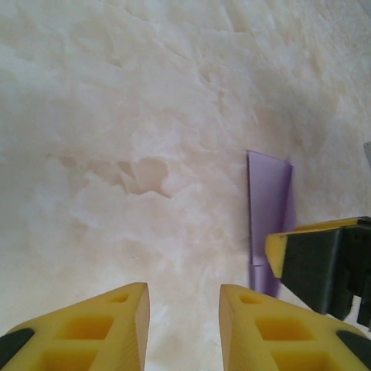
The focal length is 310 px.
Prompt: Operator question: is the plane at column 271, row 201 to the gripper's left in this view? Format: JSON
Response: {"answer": false}

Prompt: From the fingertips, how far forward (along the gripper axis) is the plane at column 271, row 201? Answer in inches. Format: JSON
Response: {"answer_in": 7.6}

